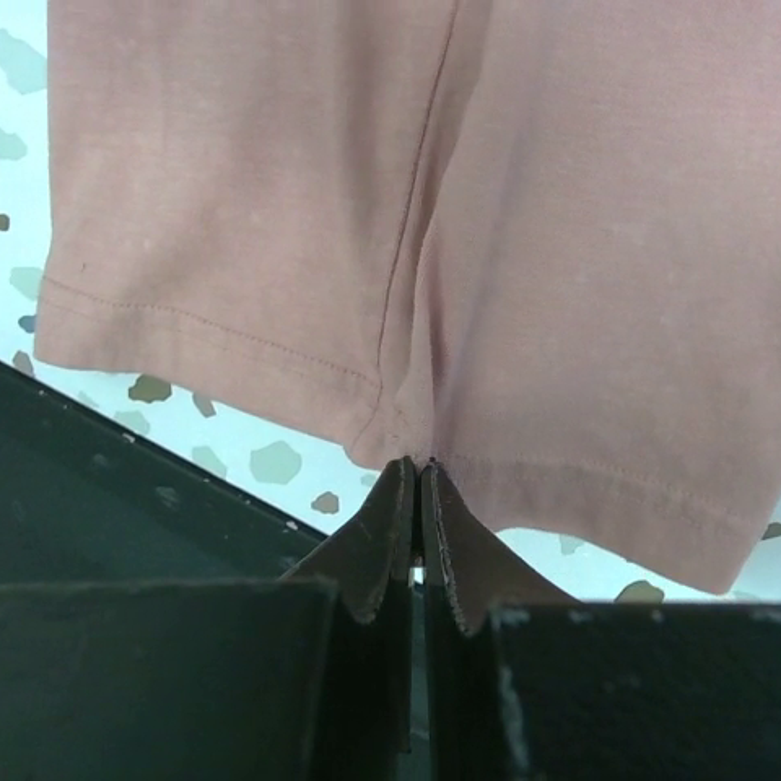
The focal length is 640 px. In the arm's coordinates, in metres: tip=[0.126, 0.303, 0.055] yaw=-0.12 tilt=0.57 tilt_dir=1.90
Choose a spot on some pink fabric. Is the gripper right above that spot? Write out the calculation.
Pink fabric: pixel (580, 251)
Going straight down, the gripper lands at: (453, 418)
Error right in the picture ≈ 0.031 m
Error up in the picture ≈ 0.047 m
Picture right, in the arm's axes = (cos(yaw), sin(yaw)) = (cos(-0.12), sin(-0.12)) = (0.993, -0.120)
Picture up, in the arm's axes = (-sin(yaw), cos(yaw)) = (0.120, 0.993)
Move = error right · picture right + error up · picture up = 0.031 · (0.993, -0.120) + 0.047 · (0.120, 0.993) = (0.036, 0.043) m
New position = tip + move = (0.126, 0.303) + (0.036, 0.043) = (0.162, 0.346) m
Length of the move = √(0.036² + 0.043²) = 0.056 m
Lined up (within 0.02 m)? 0.056 ≥ 0.02, so no
